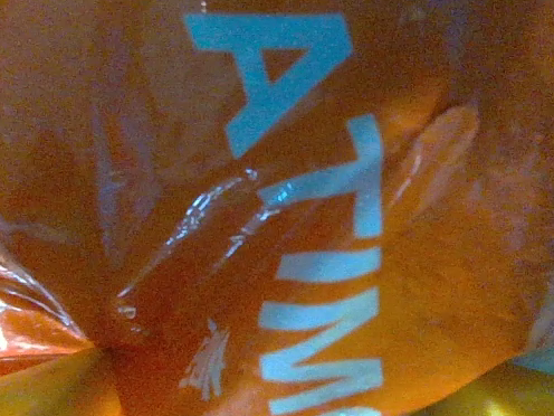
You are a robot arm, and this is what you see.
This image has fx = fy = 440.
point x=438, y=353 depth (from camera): 7.5 cm
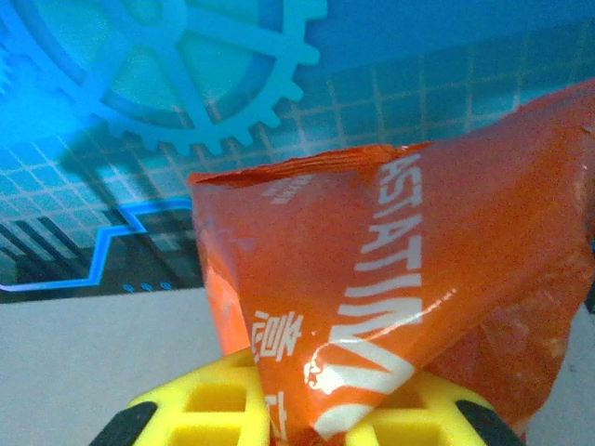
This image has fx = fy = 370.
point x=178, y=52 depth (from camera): 30.9 cm
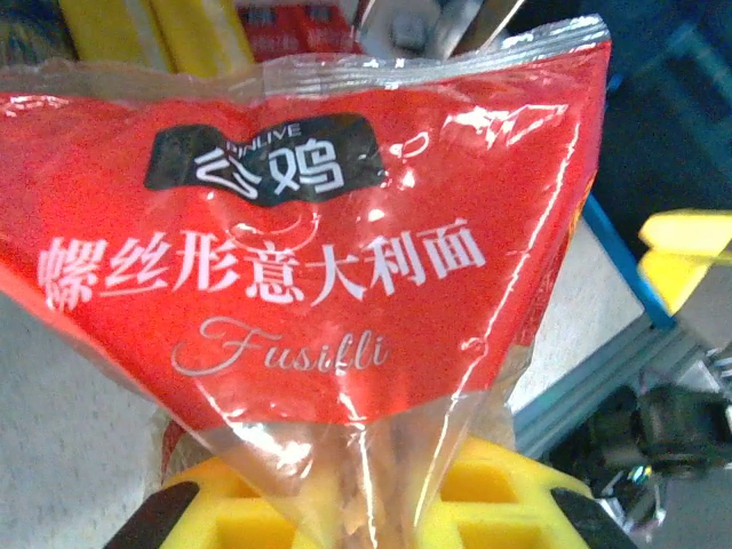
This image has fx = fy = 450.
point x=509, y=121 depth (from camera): 7.7 cm
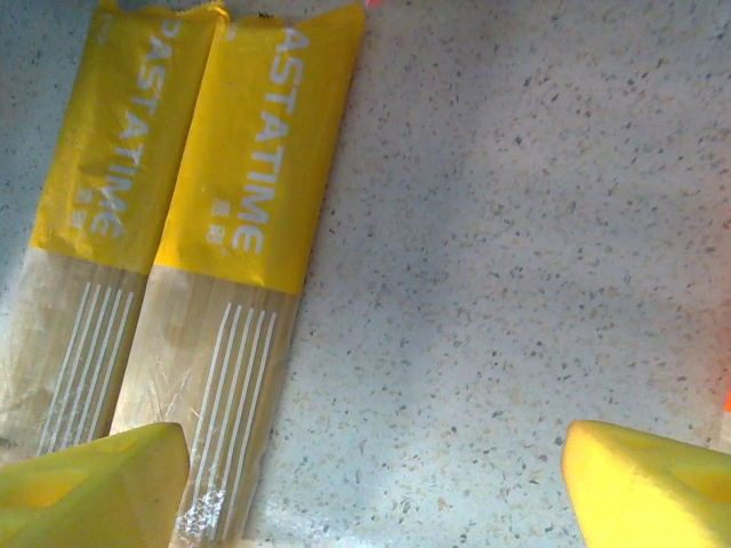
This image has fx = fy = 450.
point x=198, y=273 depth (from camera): 21.9 cm
